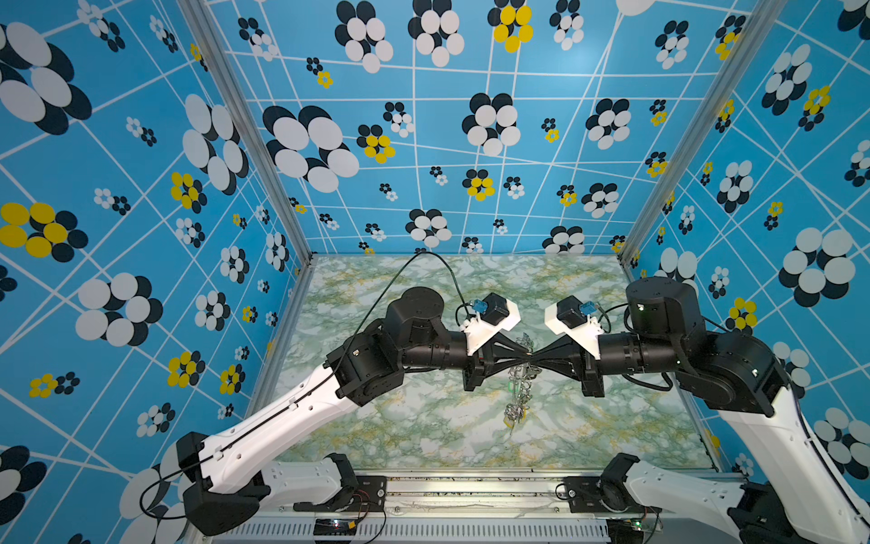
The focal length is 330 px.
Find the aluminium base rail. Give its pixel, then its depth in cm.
(420, 508), 73.4 cm
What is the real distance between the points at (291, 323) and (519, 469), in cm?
78.7
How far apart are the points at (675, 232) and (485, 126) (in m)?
0.653
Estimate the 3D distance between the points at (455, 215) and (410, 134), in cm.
30.7
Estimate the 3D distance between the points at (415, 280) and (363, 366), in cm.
73.7
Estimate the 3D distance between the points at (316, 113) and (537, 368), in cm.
83.2
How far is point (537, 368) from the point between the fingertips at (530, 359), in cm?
2.2
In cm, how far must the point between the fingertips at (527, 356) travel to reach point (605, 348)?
11.4
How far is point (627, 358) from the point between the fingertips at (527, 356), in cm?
13.9
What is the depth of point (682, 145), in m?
0.920
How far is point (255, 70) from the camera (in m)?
0.800
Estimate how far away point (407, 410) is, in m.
0.875
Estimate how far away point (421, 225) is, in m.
1.171
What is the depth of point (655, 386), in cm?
48.6
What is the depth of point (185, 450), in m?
0.401
